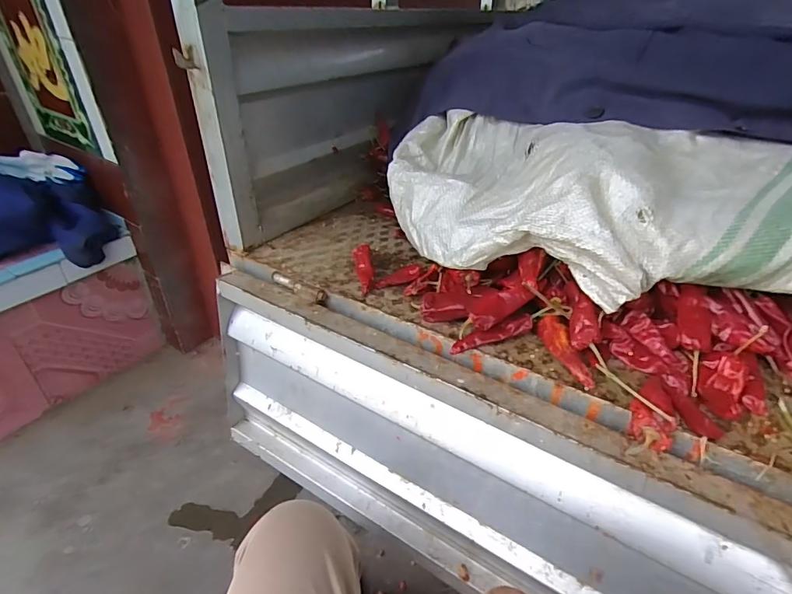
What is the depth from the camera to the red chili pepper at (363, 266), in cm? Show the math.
Opposite edges: (360, 244), (368, 293)
Physical size across the view ~ 6.4 cm
Size in pixels = sqrt((368 - 360)**2 + (293 - 244)**2) = 50 px
Focal length ~ 440 px
Distance = focal length * physical size / size in pixels = 440 * 6.4 / 50 = 56.3 cm
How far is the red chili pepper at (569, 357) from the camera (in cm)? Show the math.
Opposite edges: (542, 316), (591, 389)
Physical size across the view ~ 9.0 cm
Size in pixels = sqrt((591 - 542)**2 + (389 - 316)**2) = 88 px
Distance = focal length * physical size / size in pixels = 440 * 9.0 / 88 = 45.0 cm
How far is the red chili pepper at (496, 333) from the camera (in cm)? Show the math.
Opposite edges: (451, 347), (532, 320)
Physical size across the view ~ 9.1 cm
Size in pixels = sqrt((532 - 451)**2 + (347 - 320)**2) = 85 px
Distance = focal length * physical size / size in pixels = 440 * 9.1 / 85 = 47.1 cm
